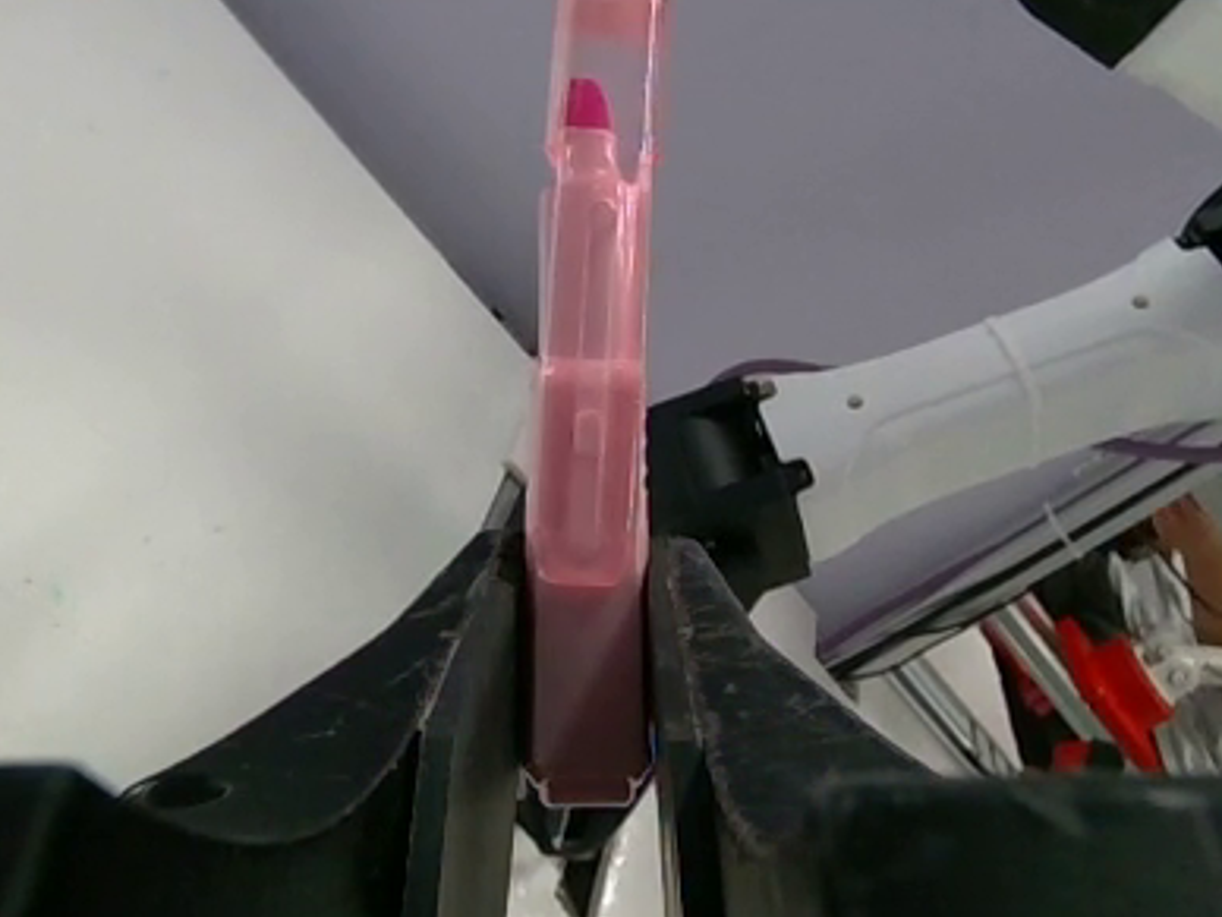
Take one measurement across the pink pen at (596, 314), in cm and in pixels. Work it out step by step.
Actual size ≈ 1.1 cm
Edge pixels: (543, 313), (643, 316)
Size in pixels = √((643 − 543)² + (316 − 313)²) = 100 px
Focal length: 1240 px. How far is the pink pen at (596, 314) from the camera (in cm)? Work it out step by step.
Distance from the camera = focal length × actual size ÷ size in pixels = 1240 × 1.1 ÷ 100 = 13.6 cm
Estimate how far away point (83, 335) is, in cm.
43.7
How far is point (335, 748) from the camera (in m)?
0.08
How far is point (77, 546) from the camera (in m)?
0.38
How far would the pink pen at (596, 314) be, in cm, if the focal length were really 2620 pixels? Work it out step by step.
Distance from the camera = focal length × actual size ÷ size in pixels = 2620 × 1.1 ÷ 100 = 28.8 cm
